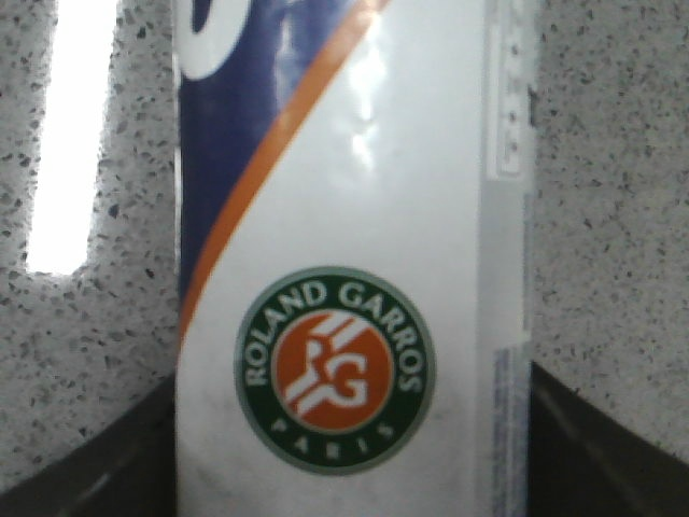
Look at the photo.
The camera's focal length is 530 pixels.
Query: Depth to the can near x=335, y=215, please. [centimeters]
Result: Approximately 7.1 centimetres
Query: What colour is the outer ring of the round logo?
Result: The outer ring of the logo is dark green.
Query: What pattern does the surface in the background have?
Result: It is covered in small dark speckles.
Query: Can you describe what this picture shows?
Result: It shows a close-up of a mostly white container with a navy area, an orange stripe and a round Roland Garros Paris logo, against a speckled grey surface, with blurry dark shapes at the lower edges.
